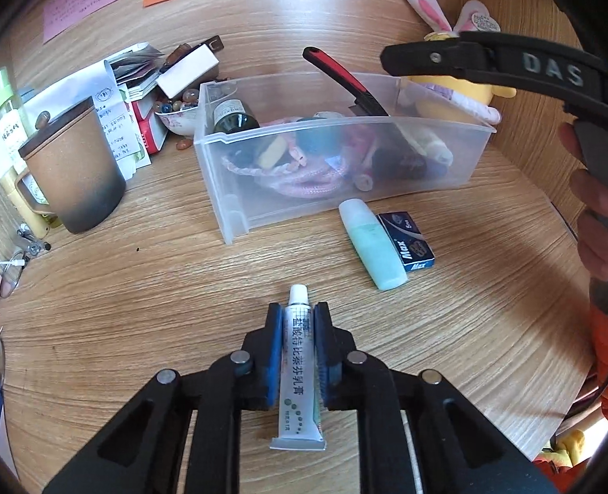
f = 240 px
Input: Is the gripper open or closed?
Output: Partly open, around an object
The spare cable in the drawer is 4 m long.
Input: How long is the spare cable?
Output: 4 m
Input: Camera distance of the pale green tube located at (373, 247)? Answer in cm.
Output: 14.6
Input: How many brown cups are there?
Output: There is one brown cup.
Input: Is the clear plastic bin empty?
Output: No, the clear plastic bin has several things in it.
